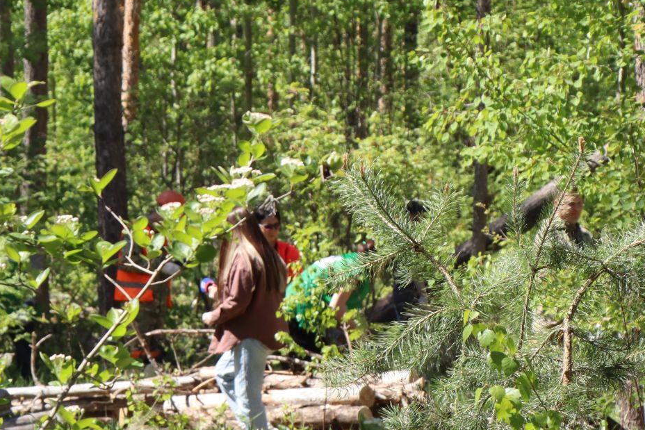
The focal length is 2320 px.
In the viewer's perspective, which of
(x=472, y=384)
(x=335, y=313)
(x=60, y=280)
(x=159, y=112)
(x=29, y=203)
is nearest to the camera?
(x=472, y=384)

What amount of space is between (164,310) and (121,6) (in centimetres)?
1268

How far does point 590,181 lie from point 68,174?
1396 cm

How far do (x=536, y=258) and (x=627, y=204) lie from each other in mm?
6828

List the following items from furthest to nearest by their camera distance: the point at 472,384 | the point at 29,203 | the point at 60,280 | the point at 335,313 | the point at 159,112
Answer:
the point at 159,112 > the point at 60,280 > the point at 29,203 > the point at 335,313 > the point at 472,384

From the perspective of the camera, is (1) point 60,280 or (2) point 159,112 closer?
(1) point 60,280

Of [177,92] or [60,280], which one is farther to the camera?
[177,92]

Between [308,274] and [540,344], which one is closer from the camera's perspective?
[540,344]

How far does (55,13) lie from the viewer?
45566 mm

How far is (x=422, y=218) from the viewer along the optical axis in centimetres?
894

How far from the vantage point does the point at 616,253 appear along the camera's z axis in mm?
8708

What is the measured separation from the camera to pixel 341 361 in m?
8.89

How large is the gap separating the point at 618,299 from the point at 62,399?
4247 mm

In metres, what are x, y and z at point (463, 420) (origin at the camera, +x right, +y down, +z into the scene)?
(0.51, 0.74, 8.35)

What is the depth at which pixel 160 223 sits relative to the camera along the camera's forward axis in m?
5.35

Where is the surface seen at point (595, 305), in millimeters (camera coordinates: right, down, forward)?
(1118, 370, 9483)

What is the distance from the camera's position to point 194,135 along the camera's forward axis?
129 feet

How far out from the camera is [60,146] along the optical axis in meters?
36.7

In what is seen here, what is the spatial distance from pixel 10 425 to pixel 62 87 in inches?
1132

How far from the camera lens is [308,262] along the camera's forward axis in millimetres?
20954

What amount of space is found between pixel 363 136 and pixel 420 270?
135 feet

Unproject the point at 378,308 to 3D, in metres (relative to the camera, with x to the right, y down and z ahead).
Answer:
(0.52, 0.87, 21.62)

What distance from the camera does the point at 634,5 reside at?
16.6 m
